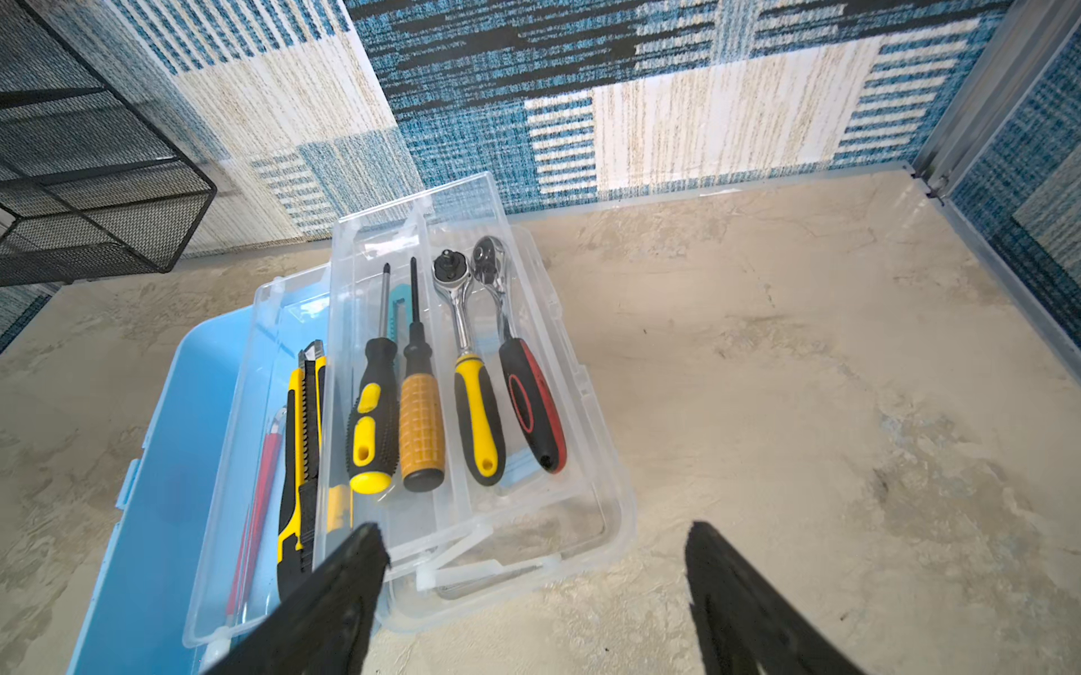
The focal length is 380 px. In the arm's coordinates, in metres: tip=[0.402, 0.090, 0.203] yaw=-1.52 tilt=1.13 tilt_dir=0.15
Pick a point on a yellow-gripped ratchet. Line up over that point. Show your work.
Yellow-gripped ratchet: pixel (476, 409)
Spot straight below the gripper: (588, 606)
Error right in the picture ≈ -0.040 m
Error up in the picture ≈ 0.071 m
Picture right, in the arm's axes = (cos(yaw), sin(yaw)) = (cos(-1.52), sin(-1.52)) = (0.051, -0.999)
Picture up, in the arm's axes = (-sin(yaw), cos(yaw)) = (0.999, 0.051)
Move = error right × picture right + error up × picture up = -0.040 × (0.051, -0.999) + 0.071 × (0.999, 0.051) = (0.069, 0.044) m
New position = tip + move = (0.402, 0.090) + (0.069, 0.044) = (0.471, 0.134) m
Length of the move = √(0.069² + 0.044²) = 0.082 m
Lined up before moving (within 0.02 m)? 0.082 ≥ 0.02, so no
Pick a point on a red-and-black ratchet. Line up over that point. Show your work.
Red-and-black ratchet: pixel (530, 403)
Spot straight below the gripper: (588, 606)
Error right in the picture ≈ -0.012 m
Error up in the picture ≈ 0.071 m
Picture right, in the arm's axes = (cos(yaw), sin(yaw)) = (cos(-1.52), sin(-1.52)) = (0.051, -0.999)
Picture up, in the arm's axes = (-sin(yaw), cos(yaw)) = (0.999, 0.051)
Move = error right × picture right + error up × picture up = -0.012 × (0.051, -0.999) + 0.071 × (0.999, 0.051) = (0.070, 0.016) m
New position = tip + move = (0.402, 0.090) + (0.070, 0.016) = (0.472, 0.106) m
Length of the move = √(0.070² + 0.016²) = 0.072 m
Lined up before moving (within 0.02 m)? 0.072 ≥ 0.02, so no
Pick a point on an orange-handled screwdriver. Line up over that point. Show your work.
Orange-handled screwdriver: pixel (421, 421)
Spot straight below the gripper: (588, 606)
Error right in the picture ≈ -0.067 m
Error up in the picture ≈ 0.065 m
Picture right, in the arm's axes = (cos(yaw), sin(yaw)) = (cos(-1.52), sin(-1.52)) = (0.051, -0.999)
Picture up, in the arm's axes = (-sin(yaw), cos(yaw)) = (0.999, 0.051)
Move = error right × picture right + error up × picture up = -0.067 × (0.051, -0.999) + 0.065 × (0.999, 0.051) = (0.062, 0.070) m
New position = tip + move = (0.402, 0.090) + (0.062, 0.070) = (0.464, 0.160) m
Length of the move = √(0.062² + 0.070²) = 0.094 m
Lined up before moving (within 0.02 m)? 0.094 ≥ 0.02, so no
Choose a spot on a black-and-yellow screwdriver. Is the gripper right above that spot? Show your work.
Black-and-yellow screwdriver: pixel (371, 421)
Spot straight below the gripper: (588, 606)
Error right in the picture ≈ -0.092 m
Error up in the picture ≈ 0.067 m
Picture right, in the arm's axes = (cos(yaw), sin(yaw)) = (cos(-1.52), sin(-1.52)) = (0.051, -0.999)
Picture up, in the arm's axes = (-sin(yaw), cos(yaw)) = (0.999, 0.051)
Move = error right × picture right + error up × picture up = -0.092 × (0.051, -0.999) + 0.067 × (0.999, 0.051) = (0.062, 0.095) m
New position = tip + move = (0.402, 0.090) + (0.062, 0.095) = (0.464, 0.185) m
Length of the move = √(0.062² + 0.095²) = 0.113 m
Lined up (within 0.02 m)? 0.113 ≥ 0.02, so no
